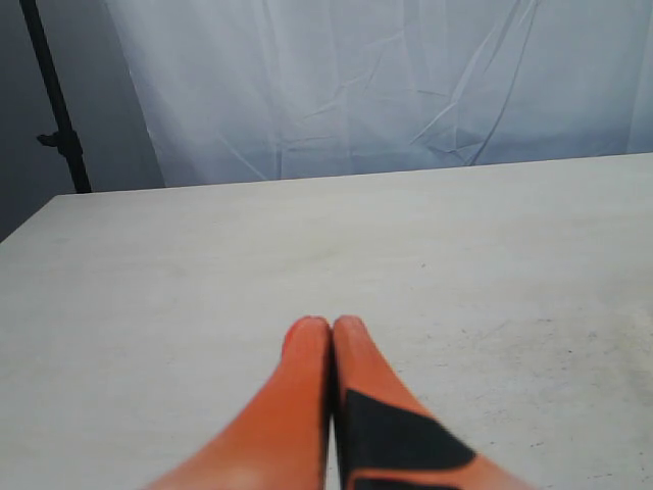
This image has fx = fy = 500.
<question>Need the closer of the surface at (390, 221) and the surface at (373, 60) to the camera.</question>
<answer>surface at (390, 221)</answer>
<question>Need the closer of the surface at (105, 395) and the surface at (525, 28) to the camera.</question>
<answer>surface at (105, 395)</answer>
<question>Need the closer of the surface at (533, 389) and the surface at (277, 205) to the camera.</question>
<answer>surface at (533, 389)</answer>
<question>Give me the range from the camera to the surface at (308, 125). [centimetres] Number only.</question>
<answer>68.8</answer>
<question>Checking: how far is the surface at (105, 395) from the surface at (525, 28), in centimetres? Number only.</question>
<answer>60.3</answer>
